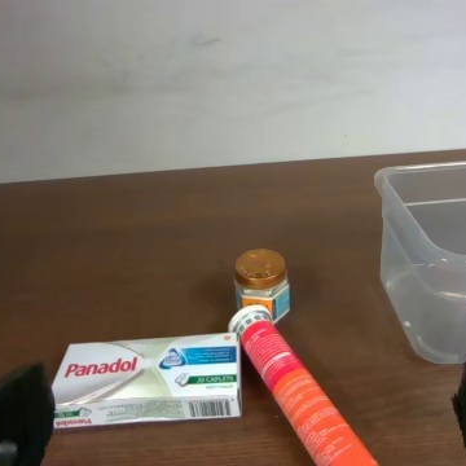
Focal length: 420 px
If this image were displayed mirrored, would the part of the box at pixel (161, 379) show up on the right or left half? right
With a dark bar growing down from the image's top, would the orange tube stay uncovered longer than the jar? yes
